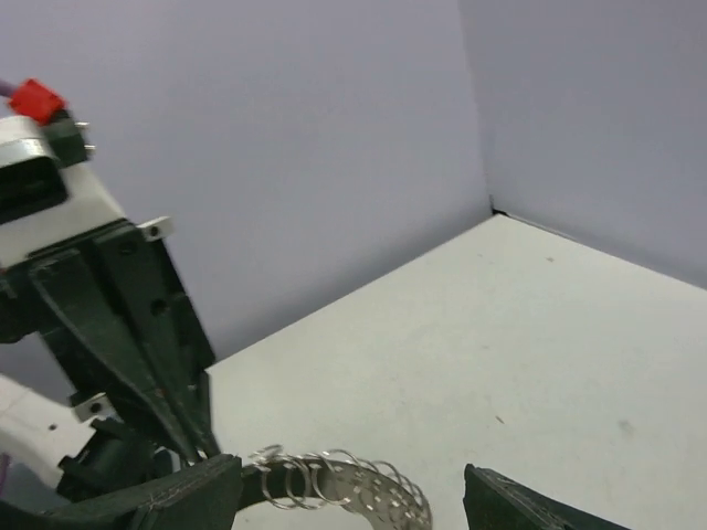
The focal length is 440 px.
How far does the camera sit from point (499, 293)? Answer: 656 mm
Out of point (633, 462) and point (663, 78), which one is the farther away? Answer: point (663, 78)
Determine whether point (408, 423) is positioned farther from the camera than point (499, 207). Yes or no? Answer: no
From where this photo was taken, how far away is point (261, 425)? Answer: 584 mm
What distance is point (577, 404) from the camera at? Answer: 470 mm
